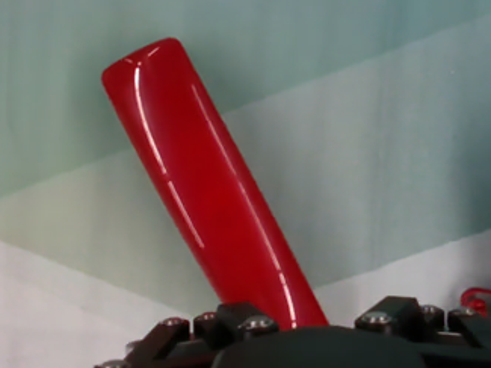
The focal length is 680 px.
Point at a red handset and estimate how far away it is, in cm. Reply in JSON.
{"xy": [166, 110], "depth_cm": 36.3}
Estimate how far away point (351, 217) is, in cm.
40.5
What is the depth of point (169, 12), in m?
0.39
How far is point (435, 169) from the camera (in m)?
0.41
